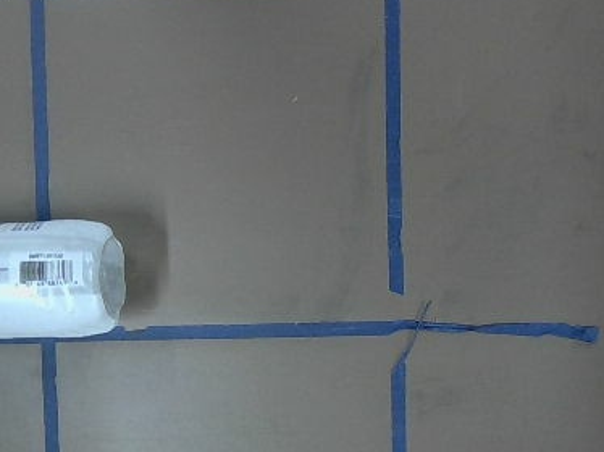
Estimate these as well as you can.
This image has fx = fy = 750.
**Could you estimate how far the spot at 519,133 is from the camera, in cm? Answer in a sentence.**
The distance between the lens and the spot at 519,133 is 50.9cm.

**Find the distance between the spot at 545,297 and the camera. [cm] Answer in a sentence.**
The estimated depth of the spot at 545,297 from the camera is 50.6cm.

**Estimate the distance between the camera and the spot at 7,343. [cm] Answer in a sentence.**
The z-distance from the camera to the spot at 7,343 is 52.7cm.

